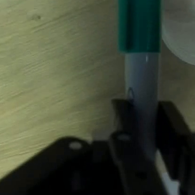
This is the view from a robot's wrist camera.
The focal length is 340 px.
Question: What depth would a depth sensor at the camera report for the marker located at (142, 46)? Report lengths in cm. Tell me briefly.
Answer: Maybe 16.4 cm.

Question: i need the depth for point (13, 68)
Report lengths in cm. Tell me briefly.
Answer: The depth is 36.9 cm.

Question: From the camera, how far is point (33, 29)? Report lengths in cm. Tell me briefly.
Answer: Close to 35.2 cm.

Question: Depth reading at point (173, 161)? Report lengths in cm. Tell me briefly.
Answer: The depth is 14.1 cm.

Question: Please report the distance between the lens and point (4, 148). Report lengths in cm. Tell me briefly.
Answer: I'd say 41.9 cm.

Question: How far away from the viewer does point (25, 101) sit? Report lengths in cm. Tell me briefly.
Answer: I'd estimate 39.1 cm.

